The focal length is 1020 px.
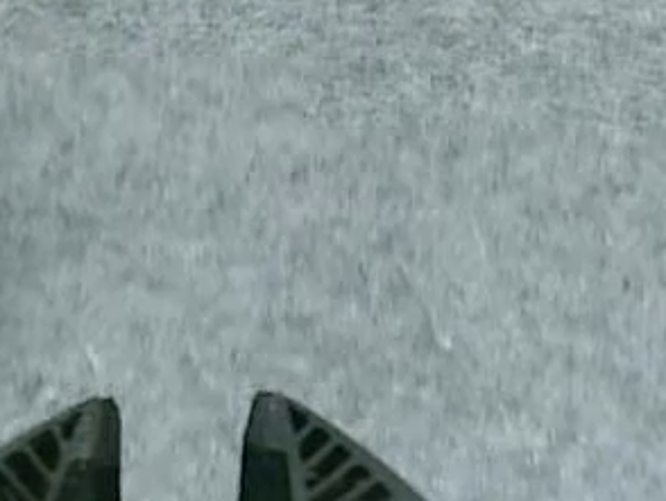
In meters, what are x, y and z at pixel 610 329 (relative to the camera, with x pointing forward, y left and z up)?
(0.276, -0.073, -0.021)

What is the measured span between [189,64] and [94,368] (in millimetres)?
91

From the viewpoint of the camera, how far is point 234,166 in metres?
0.282

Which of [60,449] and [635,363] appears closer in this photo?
[60,449]

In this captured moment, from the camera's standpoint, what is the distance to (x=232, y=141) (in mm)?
284

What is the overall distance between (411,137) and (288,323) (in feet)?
0.208

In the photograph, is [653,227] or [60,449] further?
[653,227]

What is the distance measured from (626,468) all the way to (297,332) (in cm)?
8.9

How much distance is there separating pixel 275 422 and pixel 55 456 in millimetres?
26

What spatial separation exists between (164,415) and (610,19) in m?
0.170

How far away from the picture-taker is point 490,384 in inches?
10.62

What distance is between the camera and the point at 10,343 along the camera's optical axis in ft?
0.860

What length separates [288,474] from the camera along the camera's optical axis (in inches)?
4.40

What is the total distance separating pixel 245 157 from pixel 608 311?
10.6 cm

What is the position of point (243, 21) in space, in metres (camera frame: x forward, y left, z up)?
(0.295, 0.026, 0.067)

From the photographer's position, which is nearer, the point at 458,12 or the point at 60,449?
the point at 60,449

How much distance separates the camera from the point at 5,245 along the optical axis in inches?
10.63

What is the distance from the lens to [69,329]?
265mm

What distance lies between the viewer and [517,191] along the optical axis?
28.5 centimetres

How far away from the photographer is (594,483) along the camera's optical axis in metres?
0.265

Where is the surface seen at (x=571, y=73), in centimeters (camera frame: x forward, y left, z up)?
(29.7, -6.8, 5.0)
